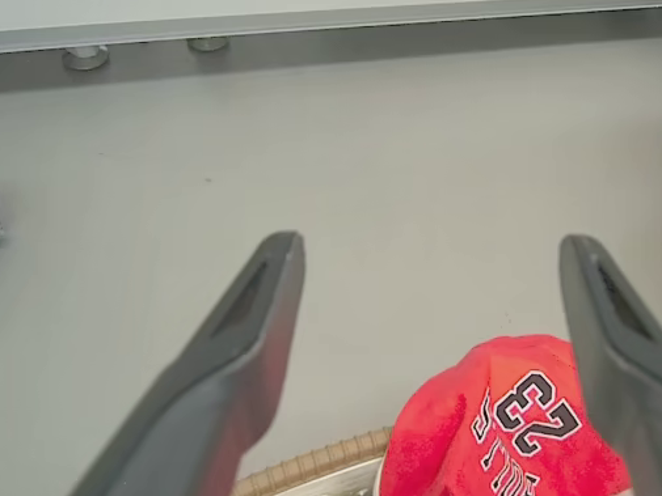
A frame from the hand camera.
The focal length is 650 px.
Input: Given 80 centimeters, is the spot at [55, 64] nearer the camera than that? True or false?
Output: true
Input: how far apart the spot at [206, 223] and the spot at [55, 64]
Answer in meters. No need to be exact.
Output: 0.23 meters
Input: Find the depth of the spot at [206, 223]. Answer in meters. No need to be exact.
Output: 0.52 meters
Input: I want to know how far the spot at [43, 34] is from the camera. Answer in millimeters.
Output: 513 millimeters
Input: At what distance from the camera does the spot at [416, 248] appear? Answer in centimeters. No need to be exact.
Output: 52 centimeters
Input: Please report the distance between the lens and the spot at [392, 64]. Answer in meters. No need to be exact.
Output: 0.63 meters
